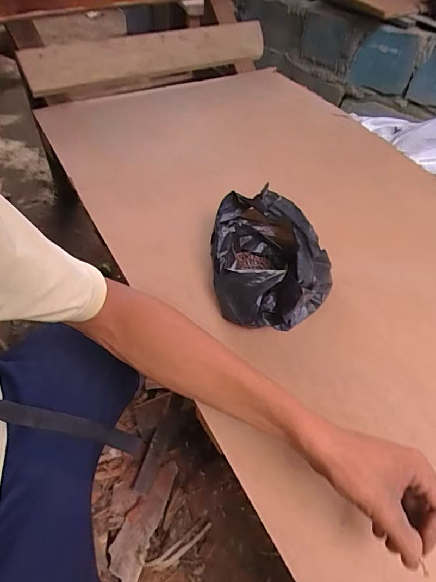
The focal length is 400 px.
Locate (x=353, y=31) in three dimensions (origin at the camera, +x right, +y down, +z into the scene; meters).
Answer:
(0.452, -0.865, 1.327)

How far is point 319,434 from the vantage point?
0.345 meters

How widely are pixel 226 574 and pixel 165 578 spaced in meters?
0.097

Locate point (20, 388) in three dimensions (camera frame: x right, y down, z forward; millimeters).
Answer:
(-259, 127, 521)

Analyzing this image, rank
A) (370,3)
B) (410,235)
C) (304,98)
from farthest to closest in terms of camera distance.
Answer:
(370,3), (304,98), (410,235)

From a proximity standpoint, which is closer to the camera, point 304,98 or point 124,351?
point 124,351

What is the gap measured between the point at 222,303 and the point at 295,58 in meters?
1.441

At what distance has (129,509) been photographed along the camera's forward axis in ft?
2.262

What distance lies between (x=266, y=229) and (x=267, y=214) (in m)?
0.037

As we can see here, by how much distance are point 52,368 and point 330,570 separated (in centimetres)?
40.9

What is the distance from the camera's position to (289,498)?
41.5 centimetres

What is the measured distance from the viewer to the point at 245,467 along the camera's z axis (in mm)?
434

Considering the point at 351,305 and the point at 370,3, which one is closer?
the point at 351,305

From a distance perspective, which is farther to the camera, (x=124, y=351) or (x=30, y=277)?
(x=124, y=351)

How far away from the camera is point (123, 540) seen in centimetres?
65.0

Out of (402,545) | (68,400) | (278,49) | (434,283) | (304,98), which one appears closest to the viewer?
(402,545)

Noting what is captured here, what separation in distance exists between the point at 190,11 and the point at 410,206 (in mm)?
1216

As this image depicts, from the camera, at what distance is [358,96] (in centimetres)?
149.0

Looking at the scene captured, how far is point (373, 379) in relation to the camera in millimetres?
499

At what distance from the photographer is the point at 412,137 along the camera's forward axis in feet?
4.411

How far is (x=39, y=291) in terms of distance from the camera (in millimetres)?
330

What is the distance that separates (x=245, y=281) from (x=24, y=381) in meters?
0.320

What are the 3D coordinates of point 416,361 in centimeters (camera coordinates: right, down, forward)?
(25.7, 9.1, 51.5)
